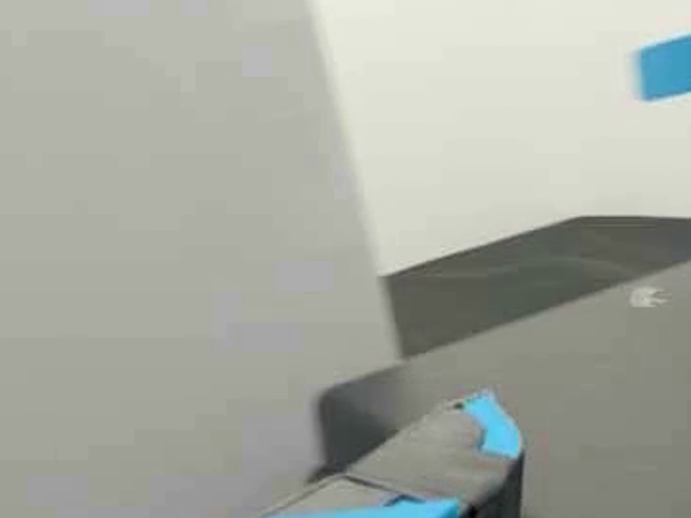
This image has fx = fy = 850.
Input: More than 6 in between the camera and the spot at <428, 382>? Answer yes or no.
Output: Yes.
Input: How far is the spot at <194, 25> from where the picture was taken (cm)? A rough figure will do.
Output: 41 cm.
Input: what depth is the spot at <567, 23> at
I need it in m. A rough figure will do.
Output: 1.29 m.
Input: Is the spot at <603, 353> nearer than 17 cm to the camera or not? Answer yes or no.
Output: No.
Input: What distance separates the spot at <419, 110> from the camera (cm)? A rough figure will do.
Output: 126 cm.
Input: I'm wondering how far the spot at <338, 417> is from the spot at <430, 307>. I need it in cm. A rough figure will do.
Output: 65 cm.
